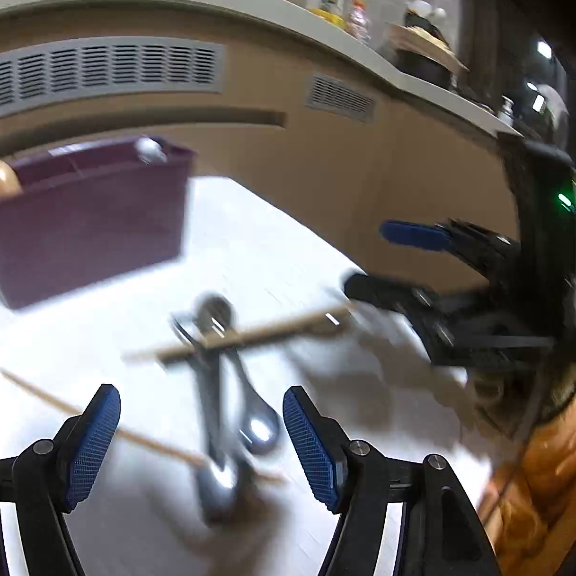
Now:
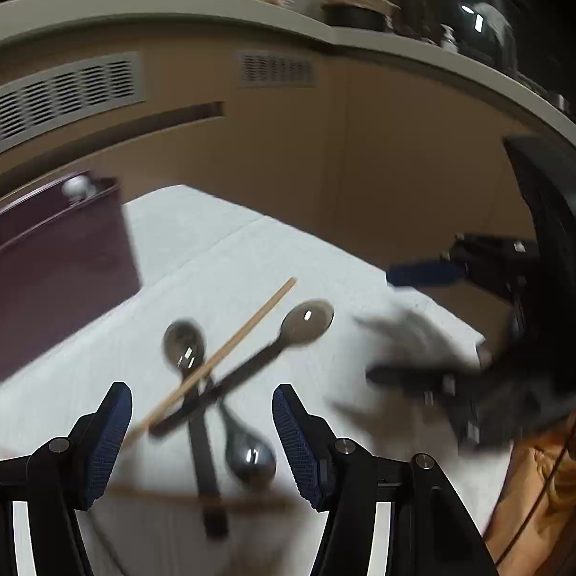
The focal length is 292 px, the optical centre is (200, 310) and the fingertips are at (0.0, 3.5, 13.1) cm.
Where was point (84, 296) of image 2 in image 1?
[127, 247]
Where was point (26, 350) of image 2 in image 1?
[53, 284]
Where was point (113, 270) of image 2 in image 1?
[159, 234]
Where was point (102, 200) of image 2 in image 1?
[170, 167]
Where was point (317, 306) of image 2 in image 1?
[338, 312]
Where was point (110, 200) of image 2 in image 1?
[178, 169]
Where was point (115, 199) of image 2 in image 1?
[184, 169]
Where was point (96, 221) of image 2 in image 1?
[158, 184]
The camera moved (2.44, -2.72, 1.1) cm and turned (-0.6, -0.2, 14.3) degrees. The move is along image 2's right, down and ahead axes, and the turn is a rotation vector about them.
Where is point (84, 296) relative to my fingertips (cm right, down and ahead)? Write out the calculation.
Same point in image 1: (127, 247)
Lens distortion: too large to triangulate
Depth ≈ 22.8 cm
Right of the camera ≈ -9.6 cm
Down from the camera ≈ -1.2 cm
Offset = (right, down, depth) - fingertips = (-9.6, -1.2, 22.8) - (0.0, 3.5, 13.1) = (-9.6, -4.7, 9.7) cm
Would the fingertips close on that exact spot? no
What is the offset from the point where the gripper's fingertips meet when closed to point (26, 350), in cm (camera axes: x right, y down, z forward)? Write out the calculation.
Same point in image 1: (53, 284)
Lens distortion: too large to triangulate
Depth ≈ 21.3 cm
Right of the camera ≈ -14.7 cm
Down from the camera ≈ 3.3 cm
Offset = (right, down, depth) - fingertips = (-14.7, 3.3, 21.3) - (0.0, 3.5, 13.1) = (-14.7, -0.2, 8.2) cm
Would the fingertips close on that exact spot? no
